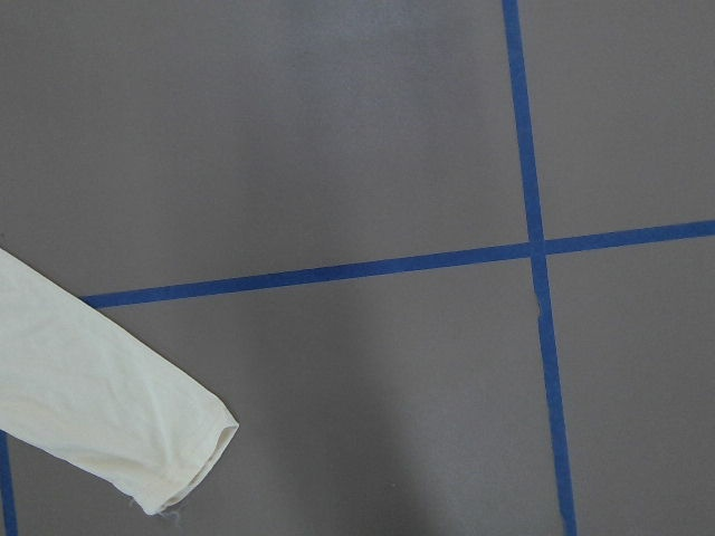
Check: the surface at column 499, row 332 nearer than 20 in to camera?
yes
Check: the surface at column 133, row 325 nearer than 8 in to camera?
no
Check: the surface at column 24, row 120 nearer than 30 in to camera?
yes
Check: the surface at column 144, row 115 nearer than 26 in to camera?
yes
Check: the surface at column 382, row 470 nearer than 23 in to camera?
yes
